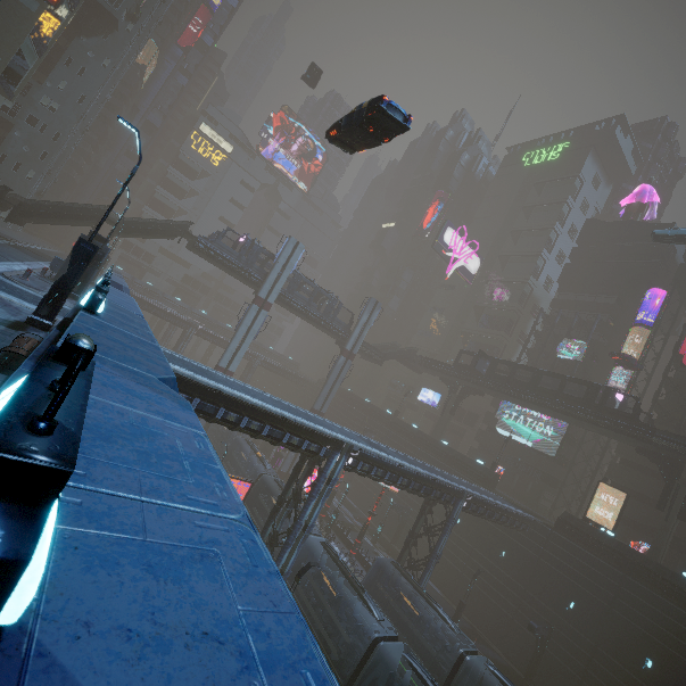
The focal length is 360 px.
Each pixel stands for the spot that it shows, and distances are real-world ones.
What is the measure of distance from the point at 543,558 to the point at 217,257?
1745 inches

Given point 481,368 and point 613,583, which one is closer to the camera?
point 613,583

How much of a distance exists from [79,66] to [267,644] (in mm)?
67469

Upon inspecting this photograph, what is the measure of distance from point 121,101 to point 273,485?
80.5 metres

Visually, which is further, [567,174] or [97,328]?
[567,174]

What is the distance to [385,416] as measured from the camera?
58.5 metres

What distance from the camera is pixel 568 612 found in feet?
105

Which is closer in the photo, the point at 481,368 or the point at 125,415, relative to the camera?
the point at 125,415

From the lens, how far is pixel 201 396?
684 inches

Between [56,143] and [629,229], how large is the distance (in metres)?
80.3

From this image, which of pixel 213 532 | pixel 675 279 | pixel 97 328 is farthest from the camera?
pixel 675 279

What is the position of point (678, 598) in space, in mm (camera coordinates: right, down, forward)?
(25493, 19428, 28126)

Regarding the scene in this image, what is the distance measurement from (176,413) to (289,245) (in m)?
41.3

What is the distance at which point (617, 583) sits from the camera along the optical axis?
1204 inches

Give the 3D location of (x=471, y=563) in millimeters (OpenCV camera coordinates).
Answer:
(13636, 23393, 39110)

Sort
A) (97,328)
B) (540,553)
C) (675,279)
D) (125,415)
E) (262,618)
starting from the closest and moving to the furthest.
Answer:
1. (262,618)
2. (125,415)
3. (97,328)
4. (540,553)
5. (675,279)

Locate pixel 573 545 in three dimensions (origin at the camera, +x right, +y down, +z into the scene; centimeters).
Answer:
(2101, 1841, 3356)

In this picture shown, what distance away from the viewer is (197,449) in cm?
253

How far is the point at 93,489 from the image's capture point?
1.53 meters

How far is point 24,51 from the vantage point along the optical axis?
33444mm

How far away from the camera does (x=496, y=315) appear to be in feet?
230

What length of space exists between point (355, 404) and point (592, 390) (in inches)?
1423

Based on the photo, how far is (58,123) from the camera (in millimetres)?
46424
